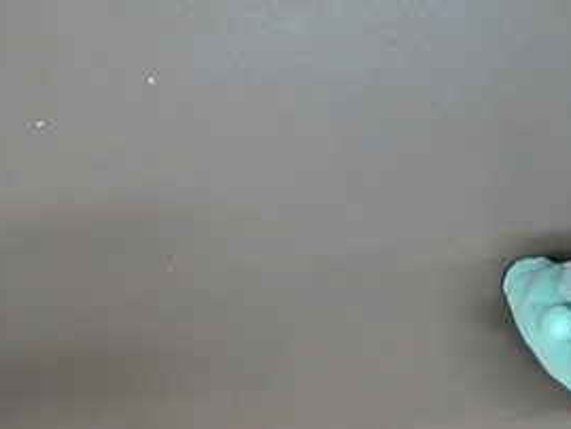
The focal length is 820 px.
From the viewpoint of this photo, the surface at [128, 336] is 59.6 cm away.
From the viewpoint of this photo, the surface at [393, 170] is 59.8 cm away.
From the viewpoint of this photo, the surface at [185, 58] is 57.3 cm away.
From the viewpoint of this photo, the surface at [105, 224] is 58.3 cm away.
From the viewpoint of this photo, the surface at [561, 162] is 60.9 cm away.
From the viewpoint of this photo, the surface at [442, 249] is 60.9 cm away.
